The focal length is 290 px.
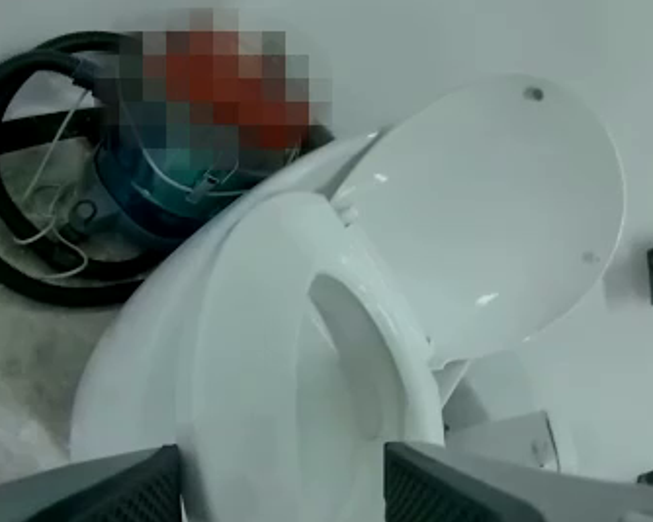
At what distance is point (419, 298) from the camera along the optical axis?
1.429 ft

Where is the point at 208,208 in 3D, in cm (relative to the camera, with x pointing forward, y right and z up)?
(53.2, -22.0, 10.4)

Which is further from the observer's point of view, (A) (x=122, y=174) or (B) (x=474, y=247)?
(A) (x=122, y=174)

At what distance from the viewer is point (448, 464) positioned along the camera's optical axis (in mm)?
64

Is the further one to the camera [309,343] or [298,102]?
[298,102]

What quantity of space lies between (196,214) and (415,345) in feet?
1.470

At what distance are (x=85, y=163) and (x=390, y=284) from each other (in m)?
0.712

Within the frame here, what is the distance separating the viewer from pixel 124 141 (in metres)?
0.435

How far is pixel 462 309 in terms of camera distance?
43.8 centimetres

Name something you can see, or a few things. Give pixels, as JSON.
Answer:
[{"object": "seat", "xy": [247, 397]}]

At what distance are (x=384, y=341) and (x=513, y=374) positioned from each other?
30.40 inches

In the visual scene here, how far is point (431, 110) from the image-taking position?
360mm

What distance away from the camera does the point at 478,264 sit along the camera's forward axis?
0.423 m

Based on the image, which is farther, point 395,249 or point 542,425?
point 542,425

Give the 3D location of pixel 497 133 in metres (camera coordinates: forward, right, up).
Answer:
(0.369, 0.229, 0.173)

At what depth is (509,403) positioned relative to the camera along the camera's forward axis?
903mm

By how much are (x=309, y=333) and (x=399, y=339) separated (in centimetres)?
13.3

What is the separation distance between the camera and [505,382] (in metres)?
0.879
